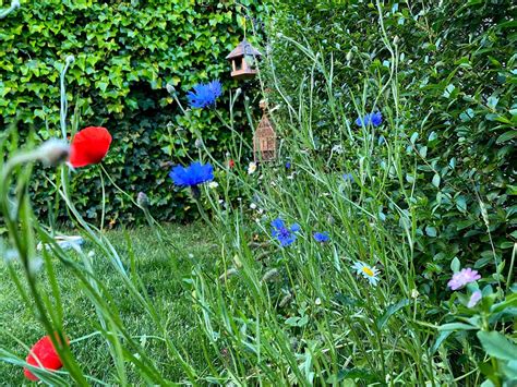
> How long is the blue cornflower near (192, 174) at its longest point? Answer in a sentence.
That's around 51 mm.
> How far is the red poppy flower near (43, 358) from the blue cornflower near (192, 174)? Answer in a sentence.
The distance is about 273 mm.
